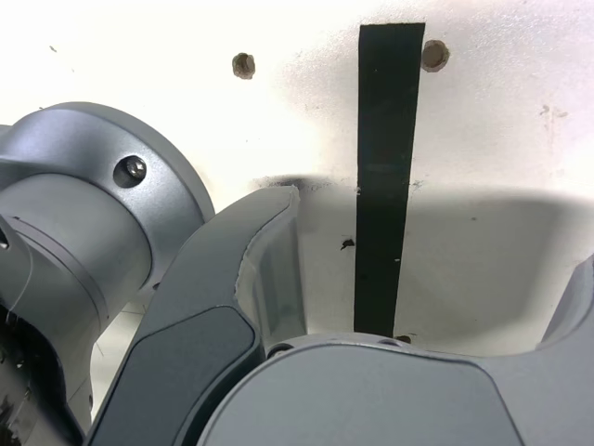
<question>From the camera's point of view, is the spot at 188,179 more than 0.1 m away? Reply YES or NO.</question>
<answer>YES.</answer>
<question>From the camera's point of view, is the black strip near 389,177 more than 0.2 m away? Reply YES or NO.</question>
<answer>NO.</answer>
<question>From the camera's point of view, is the spot at 257,155 more than 0.09 m away? Reply YES or NO.</question>
<answer>YES.</answer>
<question>From the camera's point of view, is the spot at 238,358 more than 0.09 m away? Reply YES or NO.</question>
<answer>NO.</answer>
<question>From the camera's point of view, is the spot at 54,22 more than 0.07 m away? Reply YES or NO.</question>
<answer>YES.</answer>
<question>From the camera's point of view, is the spot at 513,143 more than 0.05 m away? Reply YES or NO.</question>
<answer>YES.</answer>
<question>What distance separates the spot at 305,146 from the camera (meters)?</question>
<answer>0.141 m.</answer>
<question>Between the spot at 513,143 and the black strip near 389,177, what's the distance (meters)?</question>
<answer>0.043 m.</answer>
